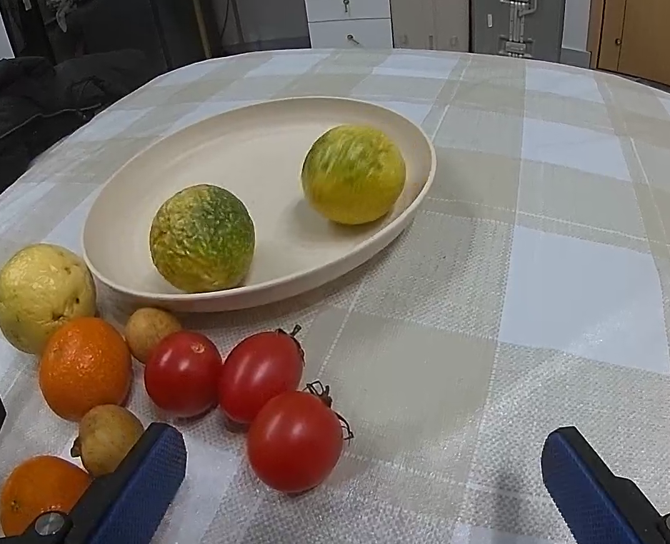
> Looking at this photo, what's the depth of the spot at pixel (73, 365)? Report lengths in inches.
~4.8 in.
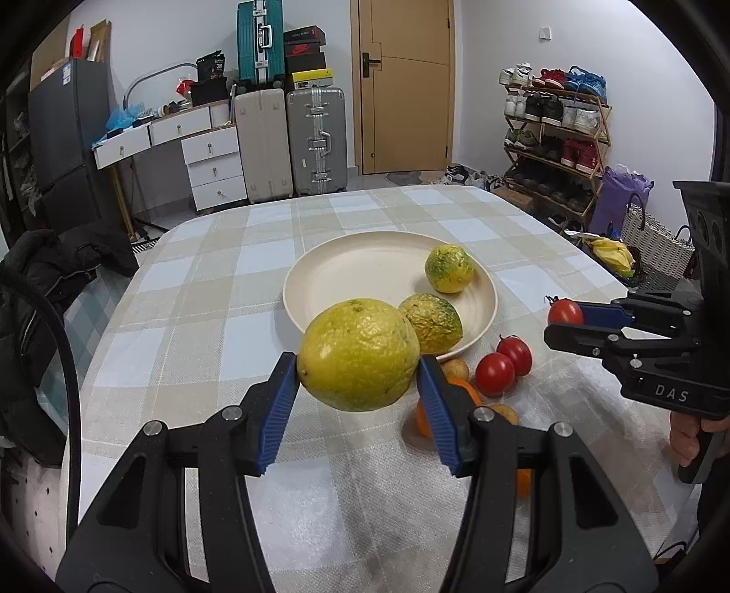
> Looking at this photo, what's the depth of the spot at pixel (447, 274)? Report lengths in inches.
~9.4 in.
